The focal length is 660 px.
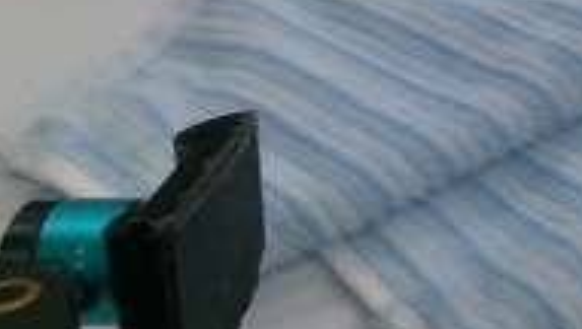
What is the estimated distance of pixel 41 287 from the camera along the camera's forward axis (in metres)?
0.070

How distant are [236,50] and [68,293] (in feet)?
0.583

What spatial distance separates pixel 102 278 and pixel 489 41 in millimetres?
198

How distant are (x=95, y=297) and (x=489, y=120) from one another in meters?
0.165

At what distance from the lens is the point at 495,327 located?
0.552 ft

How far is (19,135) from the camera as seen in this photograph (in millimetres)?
212

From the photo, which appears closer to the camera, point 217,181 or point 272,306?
point 217,181

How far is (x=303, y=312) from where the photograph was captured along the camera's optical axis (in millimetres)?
173

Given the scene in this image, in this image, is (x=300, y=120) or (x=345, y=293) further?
(x=300, y=120)

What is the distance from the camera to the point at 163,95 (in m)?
0.223

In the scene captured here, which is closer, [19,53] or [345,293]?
[345,293]

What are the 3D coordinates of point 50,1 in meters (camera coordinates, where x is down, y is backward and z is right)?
(-0.060, -0.255, -0.087)

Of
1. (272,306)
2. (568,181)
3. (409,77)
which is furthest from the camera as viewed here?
(409,77)

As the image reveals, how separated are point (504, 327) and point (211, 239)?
0.368 feet

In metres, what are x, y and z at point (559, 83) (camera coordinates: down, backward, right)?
(-0.029, -0.226, 0.096)

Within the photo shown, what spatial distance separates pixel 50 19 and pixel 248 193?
0.589ft

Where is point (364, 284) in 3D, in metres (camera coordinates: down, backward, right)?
(0.032, -0.178, 0.020)

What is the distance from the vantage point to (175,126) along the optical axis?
0.704ft

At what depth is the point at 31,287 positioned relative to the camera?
70 mm

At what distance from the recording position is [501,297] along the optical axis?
6.86 inches

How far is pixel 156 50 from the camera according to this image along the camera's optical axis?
0.782ft

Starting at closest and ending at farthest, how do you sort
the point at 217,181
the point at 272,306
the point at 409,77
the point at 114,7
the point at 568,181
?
the point at 217,181, the point at 272,306, the point at 568,181, the point at 409,77, the point at 114,7
